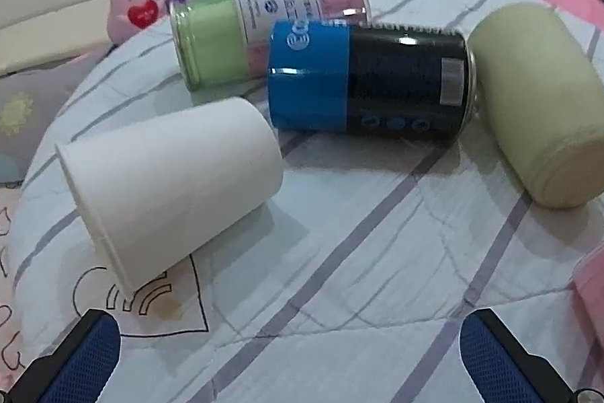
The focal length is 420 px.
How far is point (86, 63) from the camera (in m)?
0.898
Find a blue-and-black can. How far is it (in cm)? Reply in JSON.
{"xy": [363, 81], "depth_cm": 20.1}
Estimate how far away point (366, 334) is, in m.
0.157
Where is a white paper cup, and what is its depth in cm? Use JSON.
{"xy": [168, 189], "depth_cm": 14.9}
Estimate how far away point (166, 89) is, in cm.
29.0
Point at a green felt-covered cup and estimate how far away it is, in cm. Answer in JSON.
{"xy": [545, 101], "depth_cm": 16.7}
